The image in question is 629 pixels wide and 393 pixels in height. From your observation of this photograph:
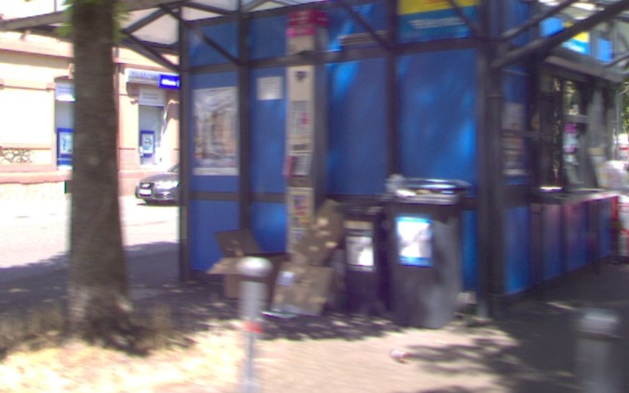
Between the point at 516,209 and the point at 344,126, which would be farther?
the point at 344,126

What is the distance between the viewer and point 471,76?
604cm

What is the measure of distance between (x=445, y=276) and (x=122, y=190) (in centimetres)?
241

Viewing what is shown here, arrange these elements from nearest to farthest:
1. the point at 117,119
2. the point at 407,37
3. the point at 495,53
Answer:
the point at 117,119, the point at 495,53, the point at 407,37

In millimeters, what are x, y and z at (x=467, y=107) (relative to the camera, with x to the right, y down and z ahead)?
(1268, -701, 6075)

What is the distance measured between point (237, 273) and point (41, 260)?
5.31m

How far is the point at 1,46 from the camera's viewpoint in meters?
23.0

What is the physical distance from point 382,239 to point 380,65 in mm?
1554

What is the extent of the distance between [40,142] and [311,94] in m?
19.5

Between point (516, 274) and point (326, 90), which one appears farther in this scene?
point (326, 90)

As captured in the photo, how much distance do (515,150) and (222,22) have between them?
10.9ft

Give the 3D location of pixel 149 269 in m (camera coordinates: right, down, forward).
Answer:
(-1.94, 0.83, 9.07)

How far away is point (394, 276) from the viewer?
5.76 meters

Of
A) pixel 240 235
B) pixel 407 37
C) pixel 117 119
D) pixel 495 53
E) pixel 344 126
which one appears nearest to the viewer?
pixel 117 119

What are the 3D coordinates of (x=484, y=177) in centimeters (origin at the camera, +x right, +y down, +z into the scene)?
(137, -14, 592)

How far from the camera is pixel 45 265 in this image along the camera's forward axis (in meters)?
10.6

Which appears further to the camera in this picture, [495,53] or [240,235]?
[240,235]

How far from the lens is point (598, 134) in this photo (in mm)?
7915

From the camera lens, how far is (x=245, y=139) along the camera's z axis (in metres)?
7.48

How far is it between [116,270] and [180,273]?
297cm

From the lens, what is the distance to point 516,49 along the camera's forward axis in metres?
6.27

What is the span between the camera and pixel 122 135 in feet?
16.8

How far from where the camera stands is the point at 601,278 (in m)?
7.88
